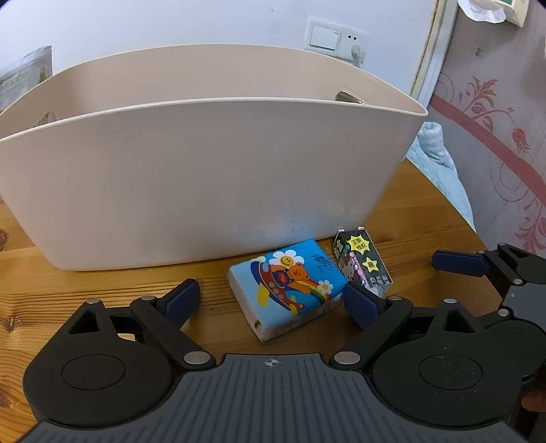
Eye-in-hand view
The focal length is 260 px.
Calculate the distance from pixel (142, 57) to pixel (211, 144).
Options: 8.4 in | 16.8 in
-> 8.4 in
Which object lies further away from the lens, pixel (267, 290) or pixel (142, 57)?
Options: pixel (267, 290) | pixel (142, 57)
-> pixel (142, 57)
i need the depth for pixel (276, 232)
Options: 6.3 in | 11.1 in
-> 6.3 in
For this image, determine the depth of pixel (211, 144).
Options: 1.0 in | 1.9 in | 7.3 in | 3.8 in
-> 3.8 in
